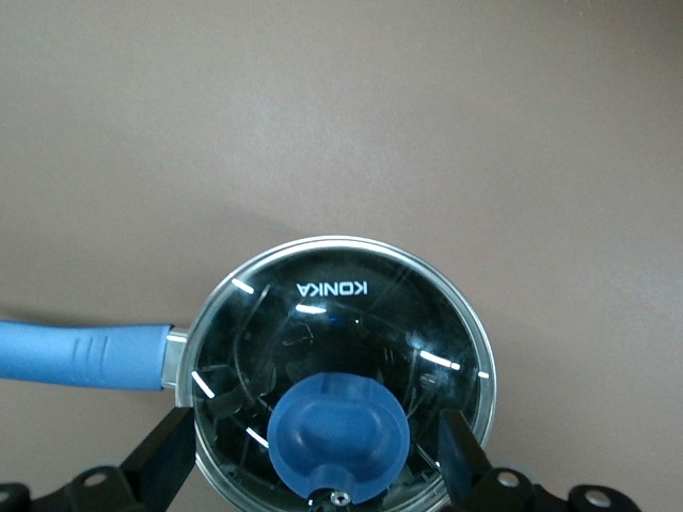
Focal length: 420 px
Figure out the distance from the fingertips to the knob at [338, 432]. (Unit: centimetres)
1.5cm
